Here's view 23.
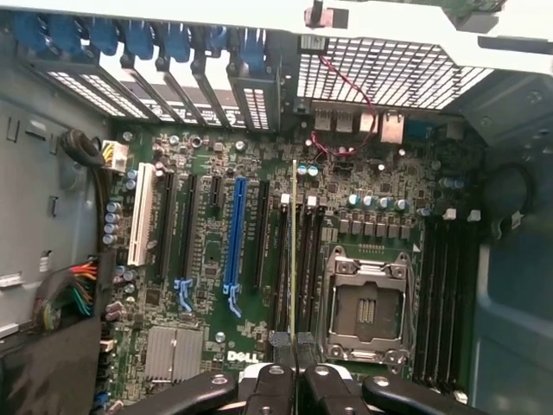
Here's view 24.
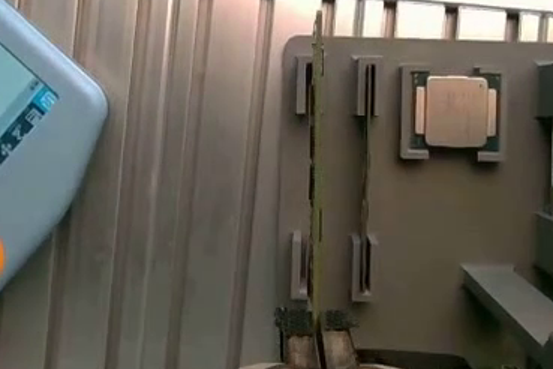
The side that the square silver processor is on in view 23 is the right.
